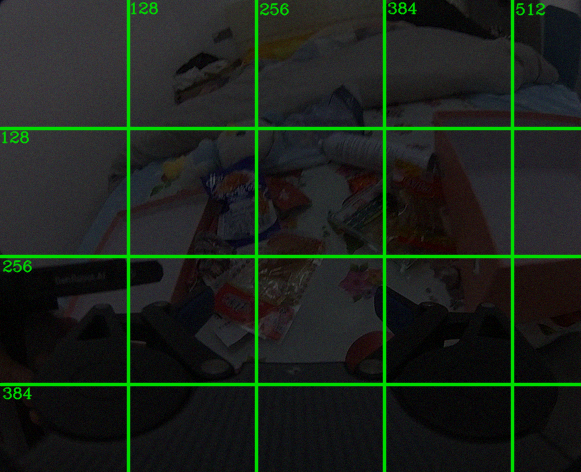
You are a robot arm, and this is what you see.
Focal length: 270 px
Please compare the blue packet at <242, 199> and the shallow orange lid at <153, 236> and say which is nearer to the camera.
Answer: blue packet
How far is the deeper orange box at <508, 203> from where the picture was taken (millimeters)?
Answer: 328
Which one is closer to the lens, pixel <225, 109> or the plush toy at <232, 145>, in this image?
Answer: plush toy at <232, 145>
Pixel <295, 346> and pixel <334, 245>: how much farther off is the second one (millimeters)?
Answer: 92
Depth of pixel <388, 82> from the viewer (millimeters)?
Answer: 612
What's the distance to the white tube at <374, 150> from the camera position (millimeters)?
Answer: 436
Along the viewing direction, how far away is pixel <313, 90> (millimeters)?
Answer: 656
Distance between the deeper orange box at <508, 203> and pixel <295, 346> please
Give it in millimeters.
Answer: 384
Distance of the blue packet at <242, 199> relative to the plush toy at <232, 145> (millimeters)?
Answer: 130
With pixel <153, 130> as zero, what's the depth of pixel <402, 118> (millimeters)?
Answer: -188
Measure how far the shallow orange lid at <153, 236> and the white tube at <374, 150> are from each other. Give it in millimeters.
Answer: 477
